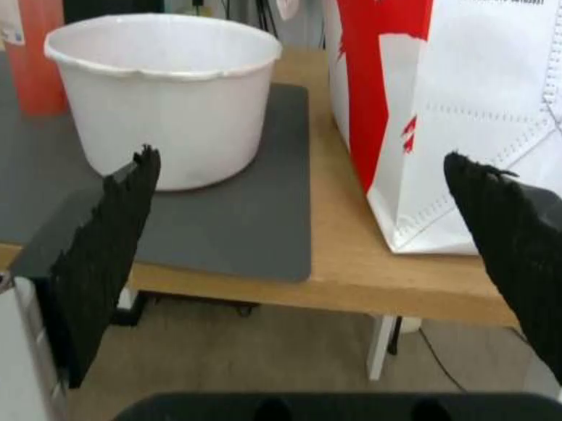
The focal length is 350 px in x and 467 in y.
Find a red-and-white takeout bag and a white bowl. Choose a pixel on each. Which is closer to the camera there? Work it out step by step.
Red-and-white takeout bag: at (476, 12), depth ≈ 24.1 cm
White bowl: at (166, 81), depth ≈ 27.9 cm
Comparison: 24.1 < 27.9
Closer to the camera: red-and-white takeout bag
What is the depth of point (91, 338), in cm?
8.3
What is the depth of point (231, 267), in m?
0.278
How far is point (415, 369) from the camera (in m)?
1.202
